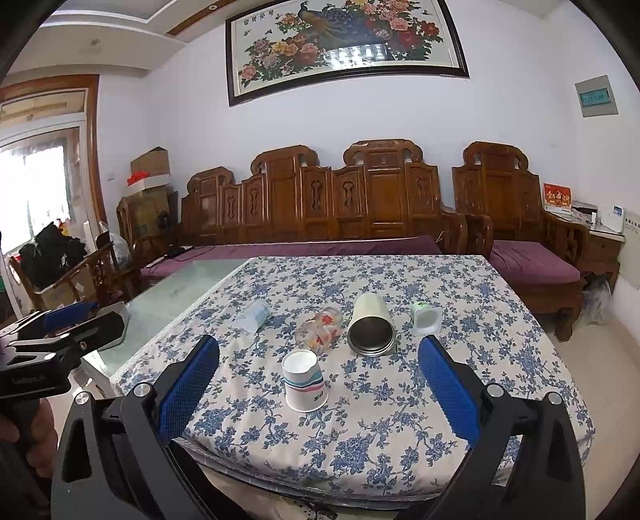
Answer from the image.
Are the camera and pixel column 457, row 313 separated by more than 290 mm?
yes
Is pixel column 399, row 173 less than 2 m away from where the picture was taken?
yes
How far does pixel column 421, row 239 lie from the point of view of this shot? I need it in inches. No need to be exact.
around 54 in
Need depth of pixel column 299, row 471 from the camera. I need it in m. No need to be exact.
around 0.25 m
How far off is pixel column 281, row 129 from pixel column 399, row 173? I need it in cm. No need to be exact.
around 90 cm
